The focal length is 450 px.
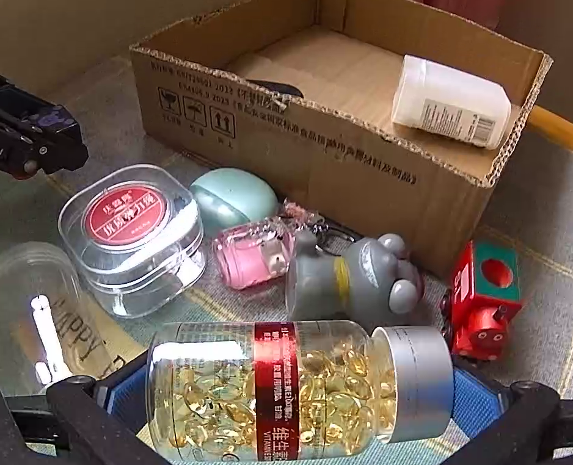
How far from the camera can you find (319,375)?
4.32 inches

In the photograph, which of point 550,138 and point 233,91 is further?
point 550,138

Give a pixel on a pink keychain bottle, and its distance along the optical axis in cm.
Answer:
(254,257), 24.3 cm

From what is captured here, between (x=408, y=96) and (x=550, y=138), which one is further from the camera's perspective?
(x=550, y=138)

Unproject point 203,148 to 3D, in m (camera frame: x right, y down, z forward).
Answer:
(-0.059, -0.060, 0.316)

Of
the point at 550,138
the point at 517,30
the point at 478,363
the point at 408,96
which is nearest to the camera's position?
the point at 478,363

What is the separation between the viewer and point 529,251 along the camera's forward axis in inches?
11.16

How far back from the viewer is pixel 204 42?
35.0 cm

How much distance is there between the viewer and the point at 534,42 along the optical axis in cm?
114.2

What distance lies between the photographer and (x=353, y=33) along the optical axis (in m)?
0.454

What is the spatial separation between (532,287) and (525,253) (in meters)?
0.029

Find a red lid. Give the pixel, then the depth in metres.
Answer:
[132,230], 0.231 metres

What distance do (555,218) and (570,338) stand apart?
108mm

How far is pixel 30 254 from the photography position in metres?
0.207

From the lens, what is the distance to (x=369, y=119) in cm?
33.9

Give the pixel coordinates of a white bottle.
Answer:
[449, 111]

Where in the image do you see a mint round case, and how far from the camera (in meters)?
(236,199), 0.273 meters

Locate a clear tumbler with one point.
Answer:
(40, 309)

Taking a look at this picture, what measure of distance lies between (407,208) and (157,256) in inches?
5.31

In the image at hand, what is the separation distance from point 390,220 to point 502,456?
201mm

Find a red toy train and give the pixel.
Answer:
(483, 303)

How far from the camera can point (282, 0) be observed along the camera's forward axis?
0.404 meters

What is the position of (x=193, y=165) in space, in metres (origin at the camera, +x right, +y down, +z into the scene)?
(-0.067, -0.049, 0.326)
